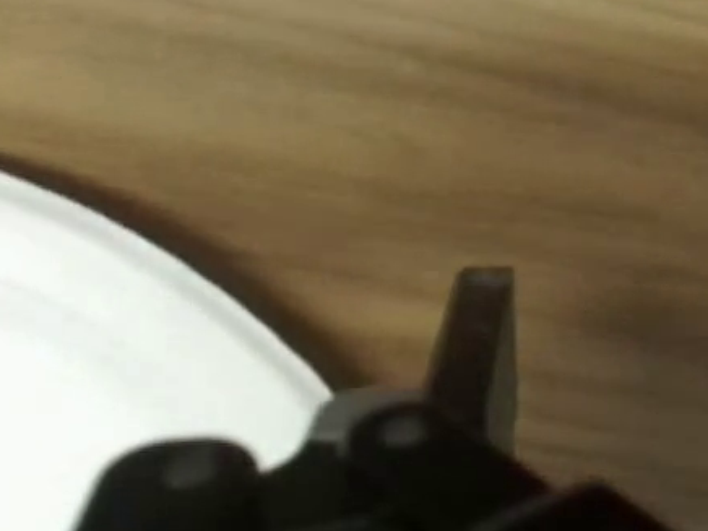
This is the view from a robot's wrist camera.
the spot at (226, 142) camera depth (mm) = 204
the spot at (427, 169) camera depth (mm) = 199
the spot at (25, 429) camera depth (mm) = 221
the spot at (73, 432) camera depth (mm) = 220
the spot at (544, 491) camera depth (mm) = 106
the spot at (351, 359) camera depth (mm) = 211
